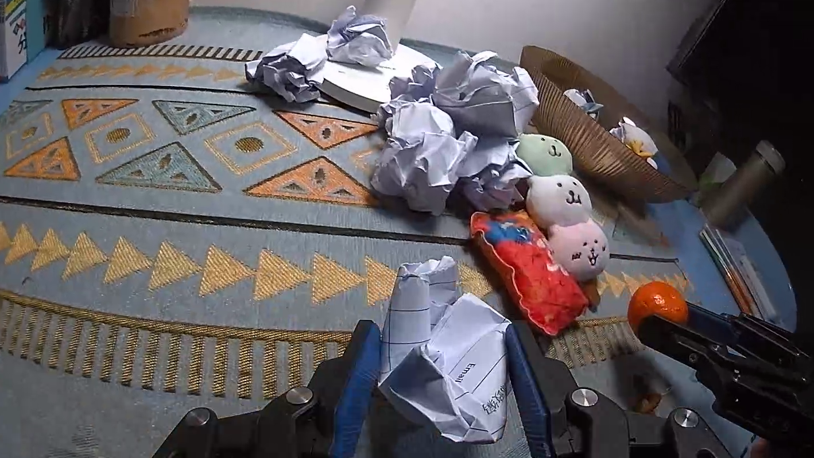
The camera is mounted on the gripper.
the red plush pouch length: 81 millimeters
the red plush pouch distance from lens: 200 millimeters
